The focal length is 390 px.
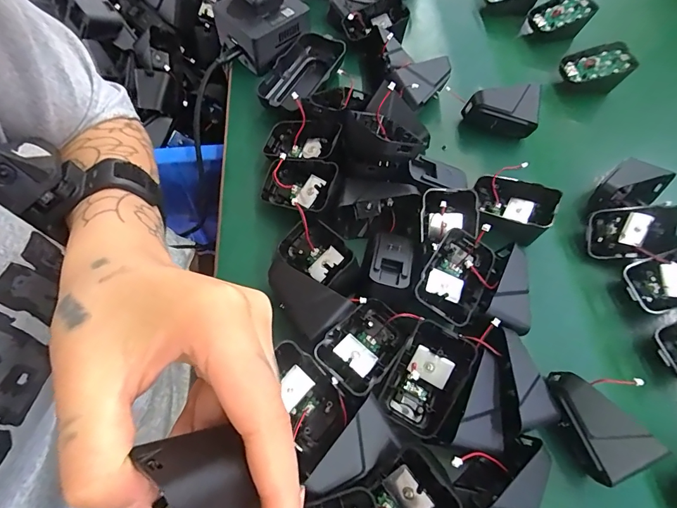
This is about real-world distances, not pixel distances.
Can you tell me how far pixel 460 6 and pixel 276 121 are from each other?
32.4cm

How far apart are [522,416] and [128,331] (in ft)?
0.742

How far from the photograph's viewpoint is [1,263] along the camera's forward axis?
175 mm

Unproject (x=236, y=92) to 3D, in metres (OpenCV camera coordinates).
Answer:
(-0.104, -0.165, 0.402)

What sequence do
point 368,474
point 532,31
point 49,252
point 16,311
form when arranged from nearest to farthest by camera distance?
1. point 16,311
2. point 49,252
3. point 368,474
4. point 532,31

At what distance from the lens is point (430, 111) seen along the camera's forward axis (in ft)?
1.343

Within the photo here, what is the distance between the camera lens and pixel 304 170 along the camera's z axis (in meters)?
0.335

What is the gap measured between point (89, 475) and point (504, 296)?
25.1cm

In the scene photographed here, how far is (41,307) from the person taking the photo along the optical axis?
0.661 feet

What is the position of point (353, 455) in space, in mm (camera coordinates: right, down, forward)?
(9, 120, 235)

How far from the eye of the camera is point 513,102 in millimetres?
366

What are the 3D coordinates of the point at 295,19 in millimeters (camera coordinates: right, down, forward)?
(-44, -240, 403)

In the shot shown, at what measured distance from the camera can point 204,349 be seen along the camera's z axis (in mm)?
130

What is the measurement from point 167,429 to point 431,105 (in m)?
0.387

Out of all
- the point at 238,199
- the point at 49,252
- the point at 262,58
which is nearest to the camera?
the point at 49,252

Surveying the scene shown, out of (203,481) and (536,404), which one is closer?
(203,481)

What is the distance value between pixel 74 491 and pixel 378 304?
216mm

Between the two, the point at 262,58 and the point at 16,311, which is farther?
the point at 262,58

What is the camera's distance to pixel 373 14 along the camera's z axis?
449mm

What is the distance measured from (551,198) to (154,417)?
365 mm

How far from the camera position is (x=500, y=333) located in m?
0.266

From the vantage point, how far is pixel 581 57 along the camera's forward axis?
1.451 ft

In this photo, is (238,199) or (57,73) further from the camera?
(238,199)
